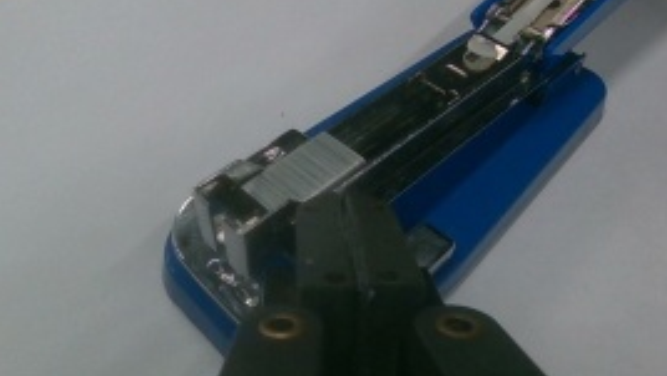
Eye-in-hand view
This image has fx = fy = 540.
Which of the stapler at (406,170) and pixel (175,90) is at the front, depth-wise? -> the stapler at (406,170)
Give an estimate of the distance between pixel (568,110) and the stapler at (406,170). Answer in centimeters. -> 6.3 cm
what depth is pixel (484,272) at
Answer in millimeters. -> 134 mm
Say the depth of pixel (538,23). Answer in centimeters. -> 14.8 cm
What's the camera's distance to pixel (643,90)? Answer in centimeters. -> 18.0 cm
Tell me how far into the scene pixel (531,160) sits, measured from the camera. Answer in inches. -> 5.7 in
